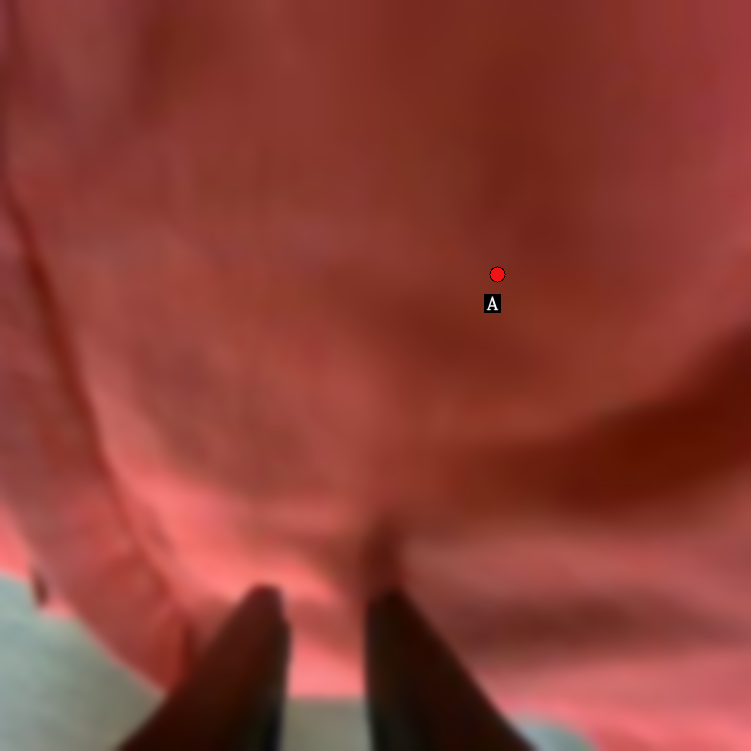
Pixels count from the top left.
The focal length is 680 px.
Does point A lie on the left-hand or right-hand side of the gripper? Right, as far as I can tell.
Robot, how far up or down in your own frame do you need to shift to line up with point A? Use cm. 5.1 centimeters up in the tool frame.
